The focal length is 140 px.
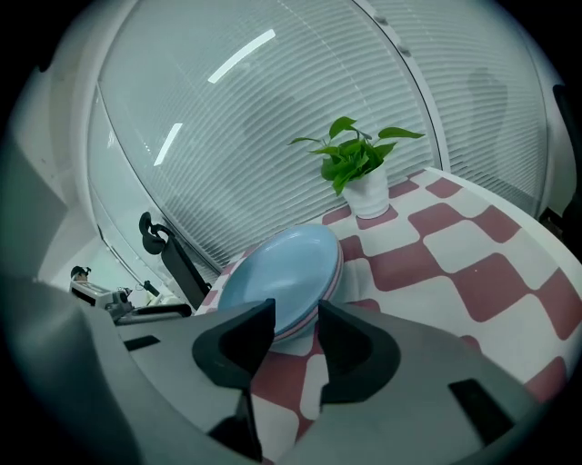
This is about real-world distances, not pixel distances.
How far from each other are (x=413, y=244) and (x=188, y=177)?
69.8cm

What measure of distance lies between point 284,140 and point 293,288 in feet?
1.239

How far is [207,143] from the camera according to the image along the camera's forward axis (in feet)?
1.216

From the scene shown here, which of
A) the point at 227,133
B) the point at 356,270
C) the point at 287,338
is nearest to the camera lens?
the point at 287,338

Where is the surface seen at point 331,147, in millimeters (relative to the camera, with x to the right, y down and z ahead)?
(76, -163, 235)

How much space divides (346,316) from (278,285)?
20.0 centimetres

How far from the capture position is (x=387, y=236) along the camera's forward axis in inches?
8.10

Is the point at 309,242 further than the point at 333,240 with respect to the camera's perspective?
Yes

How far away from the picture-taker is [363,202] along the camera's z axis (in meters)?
0.245

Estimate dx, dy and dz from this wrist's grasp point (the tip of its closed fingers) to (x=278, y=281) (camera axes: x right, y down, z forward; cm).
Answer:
(-2.0, 4.7, 15.9)

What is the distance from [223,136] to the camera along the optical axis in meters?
0.356

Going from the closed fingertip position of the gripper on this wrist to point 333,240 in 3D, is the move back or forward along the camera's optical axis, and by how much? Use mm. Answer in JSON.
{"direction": "forward", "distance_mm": 104}

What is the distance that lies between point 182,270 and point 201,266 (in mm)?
251

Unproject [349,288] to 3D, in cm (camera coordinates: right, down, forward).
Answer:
(8.1, 8.0, 17.8)

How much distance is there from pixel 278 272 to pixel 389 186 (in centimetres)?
36.2

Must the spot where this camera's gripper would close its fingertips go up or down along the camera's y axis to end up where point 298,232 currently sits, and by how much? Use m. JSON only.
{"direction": "up", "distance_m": 0.051}

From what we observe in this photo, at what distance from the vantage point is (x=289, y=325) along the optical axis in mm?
134

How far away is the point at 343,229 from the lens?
298 millimetres

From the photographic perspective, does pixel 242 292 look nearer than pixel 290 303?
No

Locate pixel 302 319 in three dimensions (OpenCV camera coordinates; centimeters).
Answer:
(1.1, 9.4, 13.3)

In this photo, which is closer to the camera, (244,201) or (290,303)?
(290,303)

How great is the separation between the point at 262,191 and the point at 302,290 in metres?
0.345

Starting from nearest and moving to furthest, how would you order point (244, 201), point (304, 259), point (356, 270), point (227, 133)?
point (356, 270), point (304, 259), point (227, 133), point (244, 201)

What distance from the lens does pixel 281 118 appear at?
31.2 cm

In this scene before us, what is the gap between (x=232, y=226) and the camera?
552mm

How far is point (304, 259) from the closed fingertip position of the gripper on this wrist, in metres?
0.161

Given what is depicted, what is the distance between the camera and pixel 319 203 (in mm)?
433
